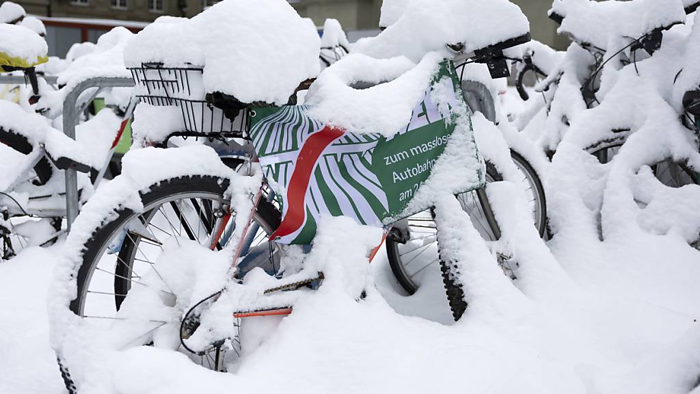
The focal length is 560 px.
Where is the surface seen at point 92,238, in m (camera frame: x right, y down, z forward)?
(-0.84, 0.13, 1.82)

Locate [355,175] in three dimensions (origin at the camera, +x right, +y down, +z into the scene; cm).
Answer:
(2, -9, 233)

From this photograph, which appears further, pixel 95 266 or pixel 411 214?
pixel 411 214

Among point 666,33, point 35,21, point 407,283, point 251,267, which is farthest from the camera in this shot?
point 35,21

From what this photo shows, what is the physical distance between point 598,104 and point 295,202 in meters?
3.09

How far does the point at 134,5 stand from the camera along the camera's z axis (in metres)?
34.8

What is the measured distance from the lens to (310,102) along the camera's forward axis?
2.26 metres

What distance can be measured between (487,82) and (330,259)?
1.47 metres

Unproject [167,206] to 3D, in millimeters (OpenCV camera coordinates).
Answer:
(-751, 38, 2305)

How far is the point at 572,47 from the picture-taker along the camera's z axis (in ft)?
14.9

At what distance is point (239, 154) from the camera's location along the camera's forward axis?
2320mm

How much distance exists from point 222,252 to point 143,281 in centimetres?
32

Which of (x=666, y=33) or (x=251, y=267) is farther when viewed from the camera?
(x=666, y=33)

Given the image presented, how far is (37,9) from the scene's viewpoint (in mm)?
31359

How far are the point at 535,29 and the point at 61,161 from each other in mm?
18909

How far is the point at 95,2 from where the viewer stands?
33.2m

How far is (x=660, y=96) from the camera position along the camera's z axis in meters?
3.77

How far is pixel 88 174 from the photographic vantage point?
4348mm

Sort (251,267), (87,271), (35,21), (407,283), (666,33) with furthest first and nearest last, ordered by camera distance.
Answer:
(35,21) → (666,33) → (407,283) → (251,267) → (87,271)

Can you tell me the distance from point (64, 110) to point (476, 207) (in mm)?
2657

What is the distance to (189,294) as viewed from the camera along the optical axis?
79.4 inches

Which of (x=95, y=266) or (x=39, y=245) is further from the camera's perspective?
(x=39, y=245)

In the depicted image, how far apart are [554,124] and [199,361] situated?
332 cm
